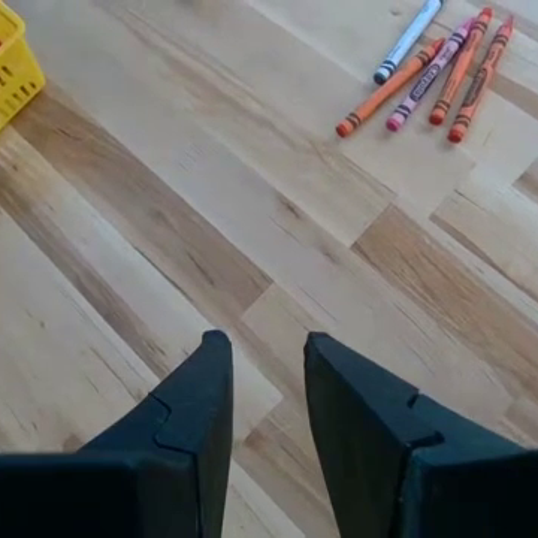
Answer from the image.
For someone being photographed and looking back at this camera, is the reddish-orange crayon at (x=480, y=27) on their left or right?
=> Left.
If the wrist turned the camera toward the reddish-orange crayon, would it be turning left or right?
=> Right.
